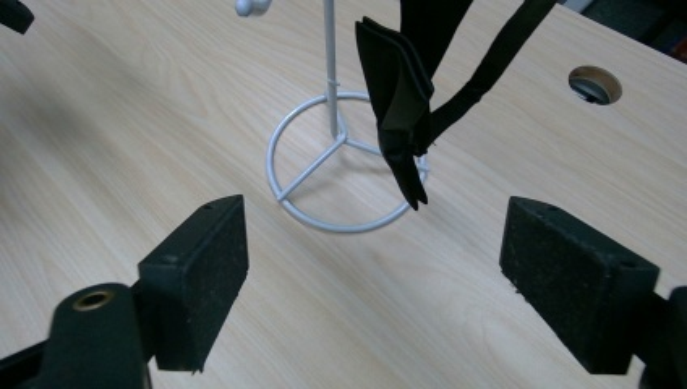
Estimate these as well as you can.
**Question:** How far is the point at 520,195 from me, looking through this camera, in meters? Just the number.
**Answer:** 0.288

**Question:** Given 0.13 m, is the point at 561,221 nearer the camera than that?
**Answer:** yes

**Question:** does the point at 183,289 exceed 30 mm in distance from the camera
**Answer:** yes

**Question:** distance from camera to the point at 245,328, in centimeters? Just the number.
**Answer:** 24.8

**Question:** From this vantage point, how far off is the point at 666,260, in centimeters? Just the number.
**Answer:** 26.4

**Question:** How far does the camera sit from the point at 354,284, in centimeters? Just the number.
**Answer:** 25.9

